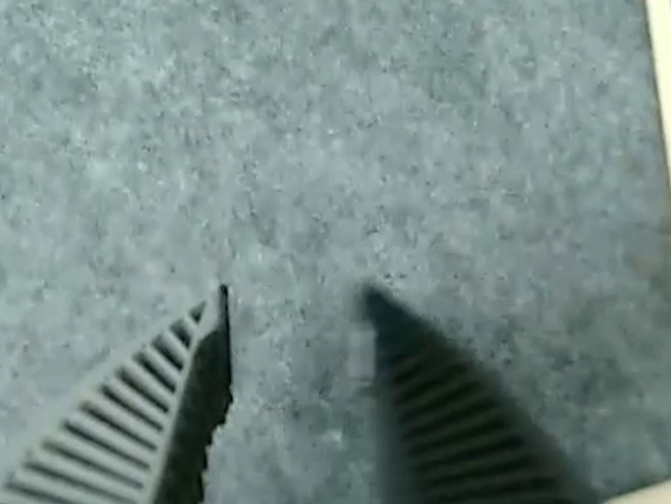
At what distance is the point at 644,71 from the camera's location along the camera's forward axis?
0.610ft

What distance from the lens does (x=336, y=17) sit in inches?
7.03

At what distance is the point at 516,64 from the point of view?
0.597 feet

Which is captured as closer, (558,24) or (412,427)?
(412,427)

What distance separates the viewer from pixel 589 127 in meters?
0.181

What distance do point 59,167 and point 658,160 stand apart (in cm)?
13.7

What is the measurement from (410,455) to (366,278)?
3.05 inches

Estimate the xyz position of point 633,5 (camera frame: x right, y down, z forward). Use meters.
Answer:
(0.073, -0.061, 0.189)

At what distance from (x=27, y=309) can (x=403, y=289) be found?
0.080 meters

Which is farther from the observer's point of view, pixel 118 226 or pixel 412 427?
pixel 118 226

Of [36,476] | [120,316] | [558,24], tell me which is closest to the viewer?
[36,476]

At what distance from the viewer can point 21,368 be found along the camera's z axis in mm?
155

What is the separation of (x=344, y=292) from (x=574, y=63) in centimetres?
7.9

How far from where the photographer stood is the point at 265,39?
17.5 cm

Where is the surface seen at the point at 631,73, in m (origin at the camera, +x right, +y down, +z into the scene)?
(0.071, -0.043, 0.186)

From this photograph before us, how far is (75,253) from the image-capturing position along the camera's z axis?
0.161m

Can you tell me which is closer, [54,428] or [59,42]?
[54,428]

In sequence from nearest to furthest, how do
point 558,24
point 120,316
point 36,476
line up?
point 36,476, point 120,316, point 558,24

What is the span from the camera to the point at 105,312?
159 millimetres

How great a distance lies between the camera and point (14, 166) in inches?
6.42

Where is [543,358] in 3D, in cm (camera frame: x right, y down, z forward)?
(4.5, 2.3, 17.0)

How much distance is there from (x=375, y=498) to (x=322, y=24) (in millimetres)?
106
